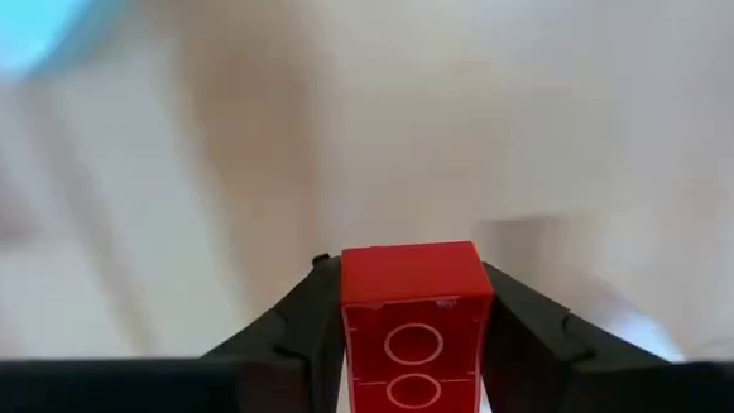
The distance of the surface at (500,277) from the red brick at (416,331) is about 2.5 cm.
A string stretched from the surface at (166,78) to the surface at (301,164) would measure 4.4 cm.
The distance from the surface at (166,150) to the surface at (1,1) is 4.8 cm.
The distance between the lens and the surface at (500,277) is 9.4 cm.
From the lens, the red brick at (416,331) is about 8.4 cm away.
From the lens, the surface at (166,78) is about 11.5 cm away.
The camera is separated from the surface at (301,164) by 12.7 cm.
